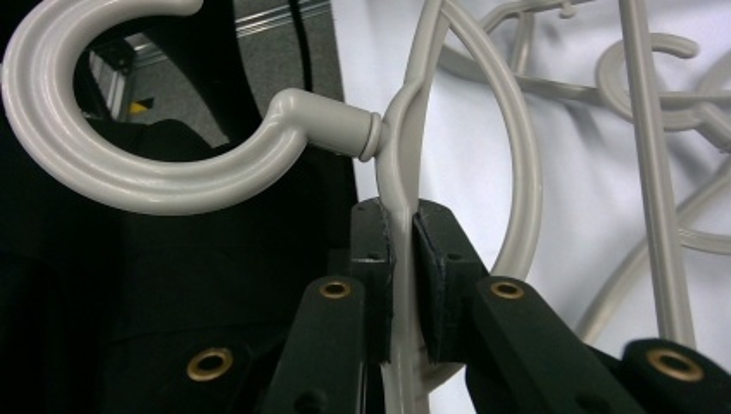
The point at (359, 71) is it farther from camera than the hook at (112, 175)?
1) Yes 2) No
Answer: 1
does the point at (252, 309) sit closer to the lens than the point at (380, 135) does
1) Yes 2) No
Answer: 2
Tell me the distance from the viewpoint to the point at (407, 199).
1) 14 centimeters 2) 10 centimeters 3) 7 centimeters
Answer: 2
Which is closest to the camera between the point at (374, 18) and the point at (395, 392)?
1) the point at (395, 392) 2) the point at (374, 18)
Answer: 1
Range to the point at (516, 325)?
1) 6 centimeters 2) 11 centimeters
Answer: 1
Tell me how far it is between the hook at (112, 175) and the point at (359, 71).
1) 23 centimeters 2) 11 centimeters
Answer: 1
